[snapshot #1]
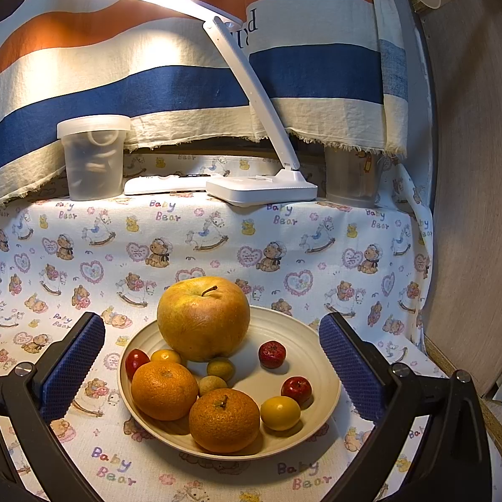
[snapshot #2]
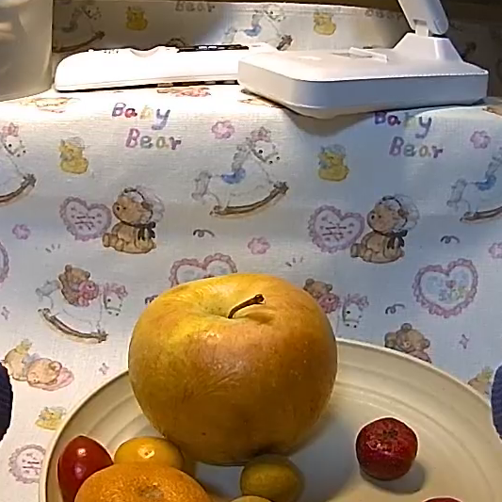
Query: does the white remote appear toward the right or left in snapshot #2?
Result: left
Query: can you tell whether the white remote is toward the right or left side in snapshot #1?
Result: left
